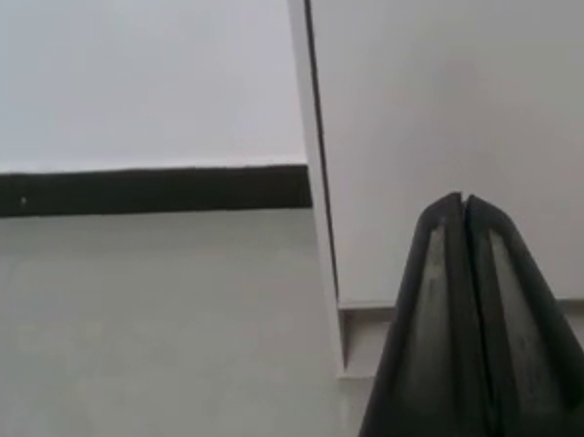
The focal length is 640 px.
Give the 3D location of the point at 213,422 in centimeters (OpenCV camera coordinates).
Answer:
(-6.1, 16.3, 52.2)

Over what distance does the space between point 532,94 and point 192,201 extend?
404 millimetres

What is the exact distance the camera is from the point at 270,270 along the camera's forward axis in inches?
23.88

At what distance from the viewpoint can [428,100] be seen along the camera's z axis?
31.4 centimetres

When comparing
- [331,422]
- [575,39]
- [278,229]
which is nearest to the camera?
[575,39]

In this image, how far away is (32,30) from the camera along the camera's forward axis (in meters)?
0.543

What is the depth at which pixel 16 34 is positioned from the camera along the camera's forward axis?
1.791 feet

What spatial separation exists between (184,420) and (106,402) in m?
0.067

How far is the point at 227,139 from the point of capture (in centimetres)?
59.9

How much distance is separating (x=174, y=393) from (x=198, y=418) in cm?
3.2

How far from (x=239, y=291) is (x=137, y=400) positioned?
0.408 feet

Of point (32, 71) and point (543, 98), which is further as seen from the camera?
point (32, 71)

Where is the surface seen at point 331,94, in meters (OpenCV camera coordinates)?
(0.020, -0.061, 0.316)

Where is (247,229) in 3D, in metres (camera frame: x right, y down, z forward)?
(-0.042, 0.010, 0.639)

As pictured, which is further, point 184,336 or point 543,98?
point 184,336

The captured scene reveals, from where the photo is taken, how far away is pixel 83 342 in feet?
1.916

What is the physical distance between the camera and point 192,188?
0.636 metres

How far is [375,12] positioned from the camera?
0.283 meters

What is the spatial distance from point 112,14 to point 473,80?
328mm

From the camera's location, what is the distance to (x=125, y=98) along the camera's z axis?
578 millimetres

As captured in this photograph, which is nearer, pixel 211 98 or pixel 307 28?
pixel 307 28

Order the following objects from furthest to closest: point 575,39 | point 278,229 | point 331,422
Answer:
point 278,229 > point 331,422 > point 575,39

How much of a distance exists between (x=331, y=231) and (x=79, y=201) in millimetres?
346
